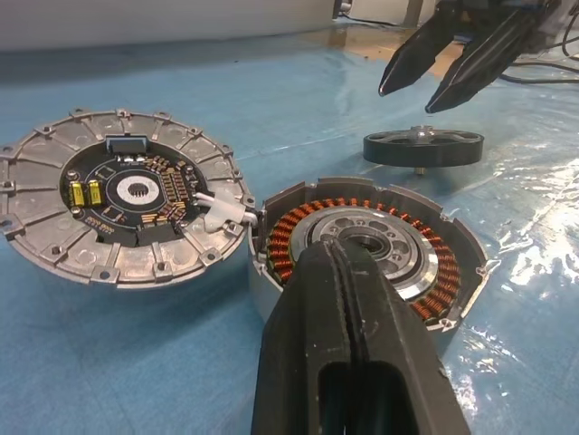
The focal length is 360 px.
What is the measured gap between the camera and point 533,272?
0.621 ft

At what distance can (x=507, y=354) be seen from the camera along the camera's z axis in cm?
14.7

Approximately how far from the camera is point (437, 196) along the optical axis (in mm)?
248

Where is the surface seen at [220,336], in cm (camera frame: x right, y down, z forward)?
(-2.8, 4.7, 14.2)

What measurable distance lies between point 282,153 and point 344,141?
0.06m

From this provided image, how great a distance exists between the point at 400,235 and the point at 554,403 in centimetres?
8.4

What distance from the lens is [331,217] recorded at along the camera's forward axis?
0.529 ft

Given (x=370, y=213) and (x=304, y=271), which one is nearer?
(x=304, y=271)

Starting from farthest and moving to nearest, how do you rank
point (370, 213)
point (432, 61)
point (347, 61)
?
point (347, 61) → point (432, 61) → point (370, 213)

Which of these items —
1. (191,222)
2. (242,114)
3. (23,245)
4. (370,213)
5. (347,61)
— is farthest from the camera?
(347,61)

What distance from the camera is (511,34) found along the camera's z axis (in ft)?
0.67

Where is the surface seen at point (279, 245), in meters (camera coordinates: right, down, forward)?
(-0.005, 0.011, 0.146)

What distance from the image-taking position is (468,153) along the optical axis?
230 millimetres

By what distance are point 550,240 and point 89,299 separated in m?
0.25

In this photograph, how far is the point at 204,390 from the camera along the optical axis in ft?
0.41

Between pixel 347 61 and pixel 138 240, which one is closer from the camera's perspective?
pixel 138 240

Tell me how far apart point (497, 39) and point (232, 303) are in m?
0.21

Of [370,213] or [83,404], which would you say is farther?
[370,213]

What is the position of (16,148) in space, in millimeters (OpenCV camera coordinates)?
(-103, -26, 131)

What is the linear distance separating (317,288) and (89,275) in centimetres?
8.0

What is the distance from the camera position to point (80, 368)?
0.411ft

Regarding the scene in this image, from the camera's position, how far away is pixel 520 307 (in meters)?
0.17
